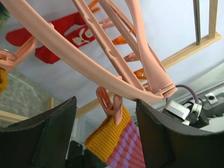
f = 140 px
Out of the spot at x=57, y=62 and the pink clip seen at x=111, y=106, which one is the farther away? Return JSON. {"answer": "spot at x=57, y=62"}
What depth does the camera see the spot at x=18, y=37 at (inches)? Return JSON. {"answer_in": 17.4}
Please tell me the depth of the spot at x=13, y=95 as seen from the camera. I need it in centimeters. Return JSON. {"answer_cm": 45.5}
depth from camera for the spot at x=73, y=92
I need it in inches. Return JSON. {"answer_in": 25.6}
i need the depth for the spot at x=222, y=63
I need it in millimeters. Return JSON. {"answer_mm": 727}
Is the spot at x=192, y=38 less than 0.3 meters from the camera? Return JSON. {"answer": false}
